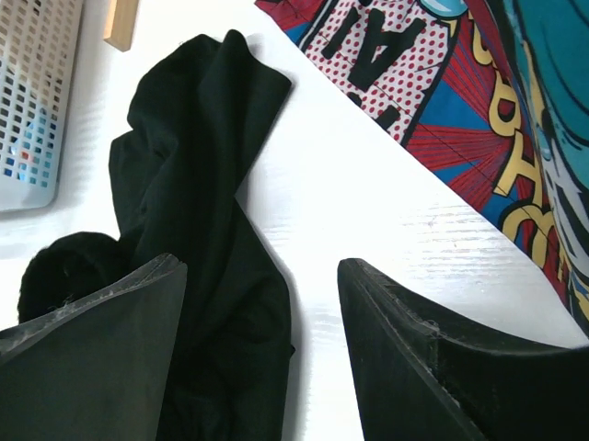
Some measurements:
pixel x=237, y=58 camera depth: 29.8 cm
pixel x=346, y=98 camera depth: 26.5 cm
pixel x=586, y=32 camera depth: 6.7 cm
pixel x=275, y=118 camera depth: 28.8 cm
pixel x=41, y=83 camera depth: 36.6 cm
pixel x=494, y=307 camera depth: 20.5 cm
